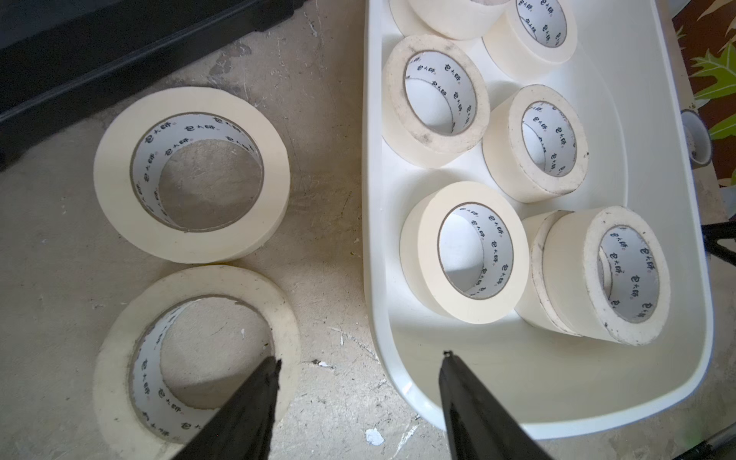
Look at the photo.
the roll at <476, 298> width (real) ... 12.2 centimeters.
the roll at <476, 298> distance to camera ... 22.0 centimeters.
